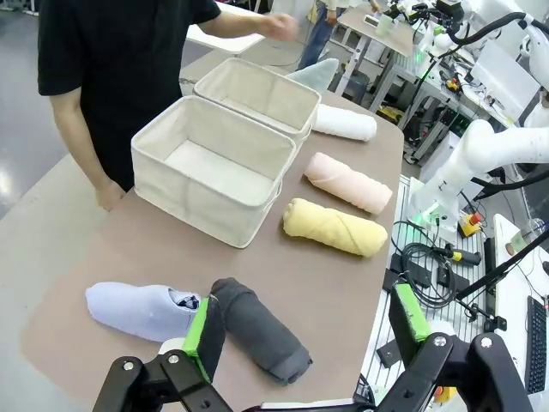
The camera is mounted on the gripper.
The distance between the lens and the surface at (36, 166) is 1.55 m.
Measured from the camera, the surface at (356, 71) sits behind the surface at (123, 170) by 1.70 m.
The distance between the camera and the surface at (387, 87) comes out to 2.21 m.
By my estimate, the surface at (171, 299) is 0.36 m from the camera.
